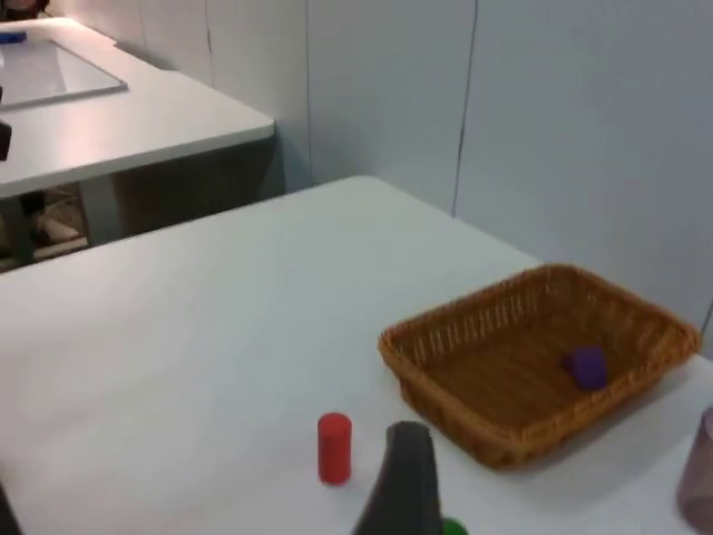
| nearest pick (the block at (584, 366), the basket at (441, 397)) | The basket |
| camera proximity the point at (100, 437) vs the point at (342, 118) | The point at (100, 437) |
| the point at (658, 338) distance to camera | 73.3 centimetres |
| farther from camera (the point at (421, 18) vs the point at (518, 378)) | The point at (421, 18) |
| true distance the block at (584, 366) to the basket at (441, 397) | 19.2 centimetres |
| front-most of the point at (322, 70), the point at (650, 16) | The point at (650, 16) |
